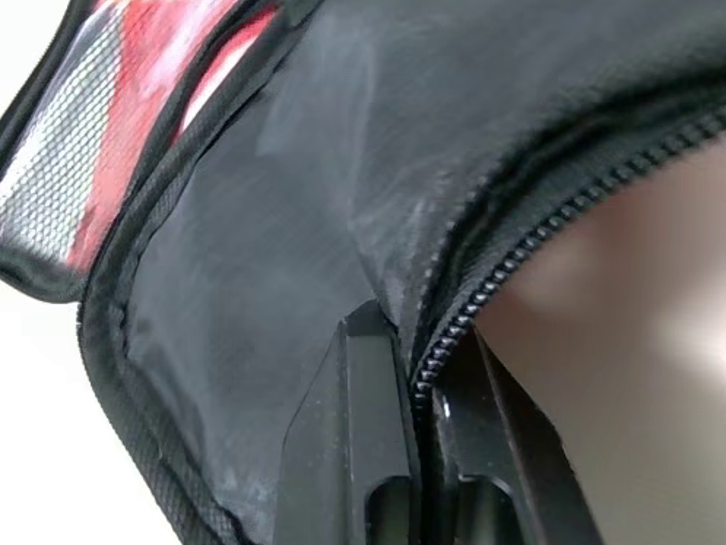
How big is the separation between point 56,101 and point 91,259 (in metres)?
0.081

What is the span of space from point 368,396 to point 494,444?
0.015 metres

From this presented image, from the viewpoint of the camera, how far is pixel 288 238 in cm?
12.0

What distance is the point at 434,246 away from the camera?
7.2 centimetres

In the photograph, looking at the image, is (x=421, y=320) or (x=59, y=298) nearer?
(x=421, y=320)

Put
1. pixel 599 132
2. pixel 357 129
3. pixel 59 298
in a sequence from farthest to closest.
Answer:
1. pixel 59 298
2. pixel 357 129
3. pixel 599 132

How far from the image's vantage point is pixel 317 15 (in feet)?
0.511

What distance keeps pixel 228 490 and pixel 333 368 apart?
0.151 ft

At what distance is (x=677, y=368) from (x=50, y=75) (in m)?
0.235

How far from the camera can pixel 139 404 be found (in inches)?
5.11

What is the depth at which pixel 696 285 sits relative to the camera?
92 mm

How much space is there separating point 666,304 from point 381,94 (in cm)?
6.1

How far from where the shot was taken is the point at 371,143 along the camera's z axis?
0.106 metres

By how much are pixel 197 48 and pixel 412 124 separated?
0.370 feet

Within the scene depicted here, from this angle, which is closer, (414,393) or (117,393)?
(414,393)

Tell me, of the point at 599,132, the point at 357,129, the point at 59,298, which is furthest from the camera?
the point at 59,298

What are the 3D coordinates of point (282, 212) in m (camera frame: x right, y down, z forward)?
(-0.018, -0.013, 0.126)

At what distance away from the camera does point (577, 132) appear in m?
0.066

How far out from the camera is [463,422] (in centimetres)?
6.6

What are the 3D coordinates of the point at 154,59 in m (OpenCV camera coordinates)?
(-0.073, -0.075, 0.198)

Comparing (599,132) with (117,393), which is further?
(117,393)

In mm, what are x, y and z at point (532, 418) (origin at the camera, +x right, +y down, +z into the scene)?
(19, 17, 67)

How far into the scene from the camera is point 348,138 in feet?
0.376
